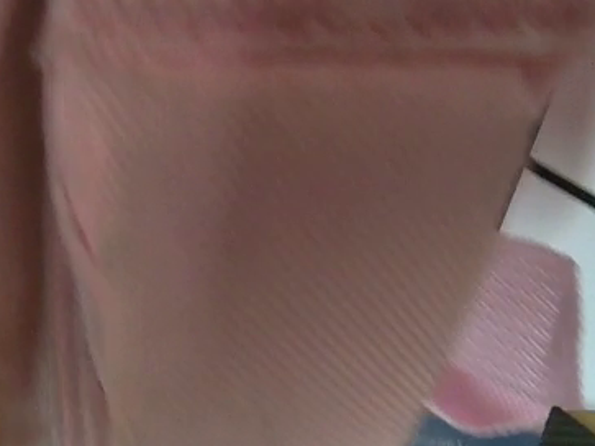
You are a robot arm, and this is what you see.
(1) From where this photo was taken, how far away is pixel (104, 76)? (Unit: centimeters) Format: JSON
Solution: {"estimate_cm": 5.7}
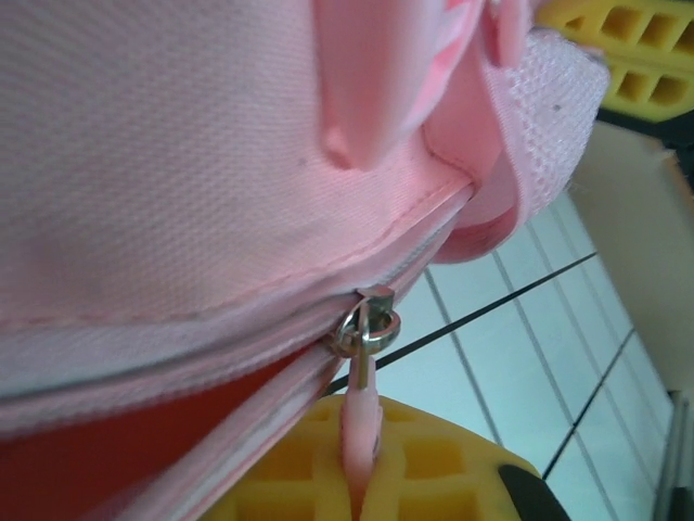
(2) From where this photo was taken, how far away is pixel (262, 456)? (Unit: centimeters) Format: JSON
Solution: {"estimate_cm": 6.9}
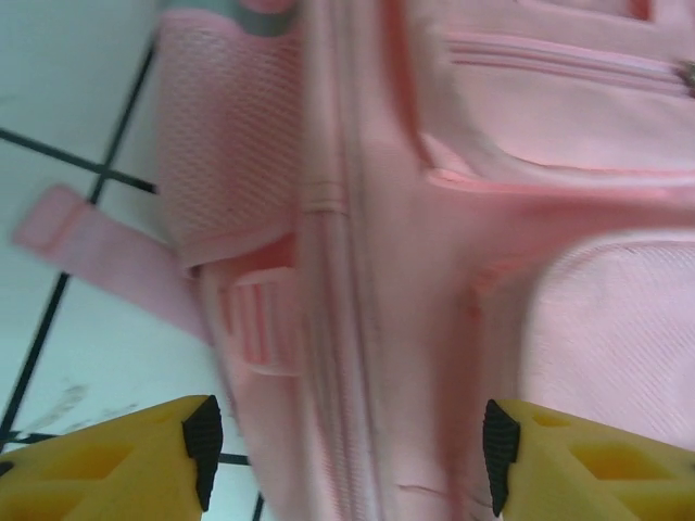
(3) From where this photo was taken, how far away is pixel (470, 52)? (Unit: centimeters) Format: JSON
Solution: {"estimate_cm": 12.0}
